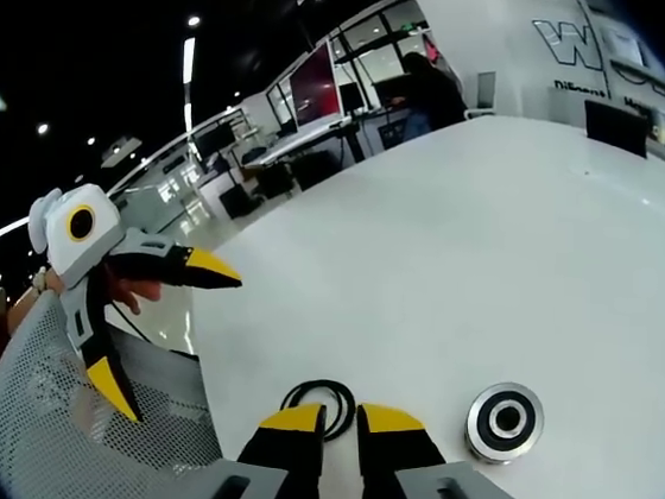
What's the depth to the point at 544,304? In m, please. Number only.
0.130
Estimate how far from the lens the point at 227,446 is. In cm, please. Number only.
12.6
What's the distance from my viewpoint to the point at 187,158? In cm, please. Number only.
447.7
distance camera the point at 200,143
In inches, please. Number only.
117.5
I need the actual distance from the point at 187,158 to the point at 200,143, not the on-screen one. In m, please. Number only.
1.984
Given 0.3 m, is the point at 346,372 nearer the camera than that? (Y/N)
Y
